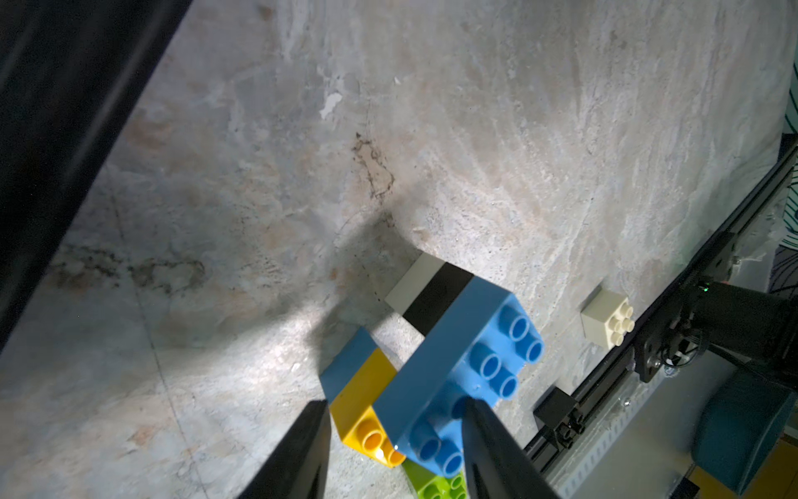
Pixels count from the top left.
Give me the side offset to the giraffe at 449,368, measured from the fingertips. 1.8cm right
